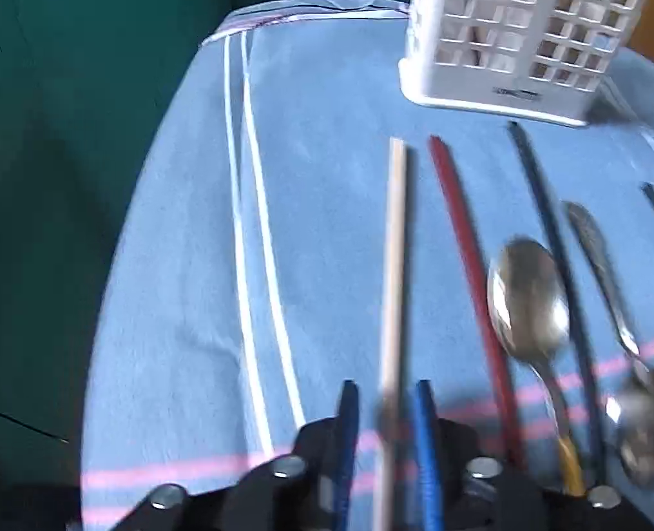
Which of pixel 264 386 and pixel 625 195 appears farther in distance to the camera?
pixel 625 195

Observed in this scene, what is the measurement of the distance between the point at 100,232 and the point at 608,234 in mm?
773

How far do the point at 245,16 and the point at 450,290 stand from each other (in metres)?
0.335

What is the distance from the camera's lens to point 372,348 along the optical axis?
0.492 feet

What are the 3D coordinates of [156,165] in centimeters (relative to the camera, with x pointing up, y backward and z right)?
(5.9, -21.3, -10.1)

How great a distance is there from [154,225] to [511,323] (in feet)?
0.563

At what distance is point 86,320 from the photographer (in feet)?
2.057

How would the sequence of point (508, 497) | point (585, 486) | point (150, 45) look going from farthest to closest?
point (150, 45)
point (585, 486)
point (508, 497)

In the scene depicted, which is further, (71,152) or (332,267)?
(71,152)

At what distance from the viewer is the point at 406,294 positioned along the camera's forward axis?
0.163 metres

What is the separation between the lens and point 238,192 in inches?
7.77

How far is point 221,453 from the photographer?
0.128 m

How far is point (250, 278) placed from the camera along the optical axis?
16.9cm

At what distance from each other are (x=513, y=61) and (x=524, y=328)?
0.171m

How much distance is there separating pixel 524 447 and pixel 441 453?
0.071 meters

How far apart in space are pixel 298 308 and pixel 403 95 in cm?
16.8

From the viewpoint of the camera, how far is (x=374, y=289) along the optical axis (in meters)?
0.165

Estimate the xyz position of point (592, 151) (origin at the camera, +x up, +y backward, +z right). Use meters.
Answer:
(0.084, -0.221, 0.180)

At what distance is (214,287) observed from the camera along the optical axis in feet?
0.547

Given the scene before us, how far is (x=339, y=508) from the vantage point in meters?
0.067

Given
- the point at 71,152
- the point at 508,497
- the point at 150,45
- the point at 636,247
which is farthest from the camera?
the point at 150,45

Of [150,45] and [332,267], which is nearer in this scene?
[332,267]

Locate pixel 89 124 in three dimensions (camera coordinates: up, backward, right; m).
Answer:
(0.258, -0.596, -0.438)
